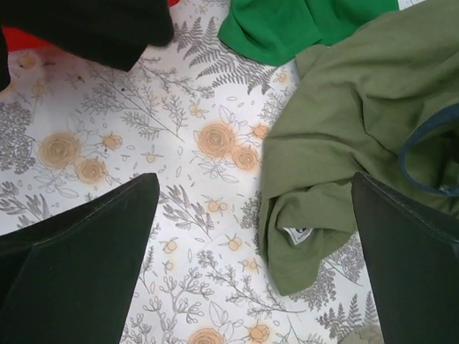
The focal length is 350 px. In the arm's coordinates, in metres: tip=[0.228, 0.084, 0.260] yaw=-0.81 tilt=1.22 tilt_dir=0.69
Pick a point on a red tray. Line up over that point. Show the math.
Red tray: at (18, 40)
Going straight down, the gripper lands at: (215, 228)
Error right in the picture ≈ -0.229 m
Error up in the picture ≈ 0.196 m
Picture right, in the arm's axes = (cos(yaw), sin(yaw)) = (cos(-0.81), sin(-0.81)) = (0.689, -0.724)
Picture up, in the arm's axes = (-sin(yaw), cos(yaw)) = (0.724, 0.689)
Move = error right × picture right + error up × picture up = -0.229 × (0.689, -0.724) + 0.196 × (0.724, 0.689) = (-0.016, 0.301) m
Goal = tip + move = (0.228, 0.084) + (-0.016, 0.301) = (0.212, 0.385) m
Distance to move = √((-0.016)² + 0.301²) = 0.301 m
Lined up already (within 0.02 m)? 0.301 ≥ 0.02, so no
